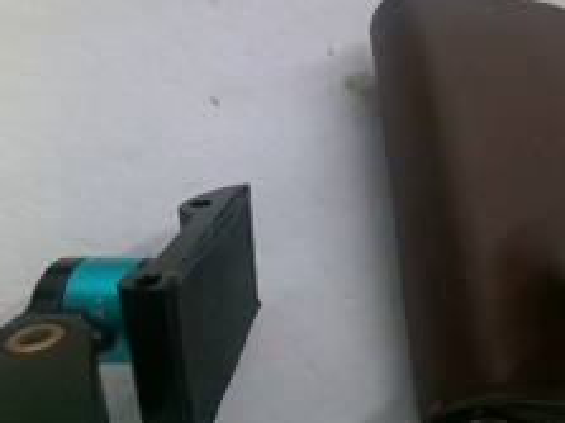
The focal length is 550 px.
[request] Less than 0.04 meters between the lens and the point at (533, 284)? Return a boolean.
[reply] false
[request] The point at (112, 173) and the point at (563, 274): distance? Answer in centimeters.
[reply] 9.2
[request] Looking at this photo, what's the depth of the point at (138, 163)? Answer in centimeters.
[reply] 12.4
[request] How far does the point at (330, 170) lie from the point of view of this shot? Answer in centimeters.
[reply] 13.4
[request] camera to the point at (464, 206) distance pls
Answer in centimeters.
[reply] 9.4
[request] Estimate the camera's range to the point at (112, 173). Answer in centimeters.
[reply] 12.2
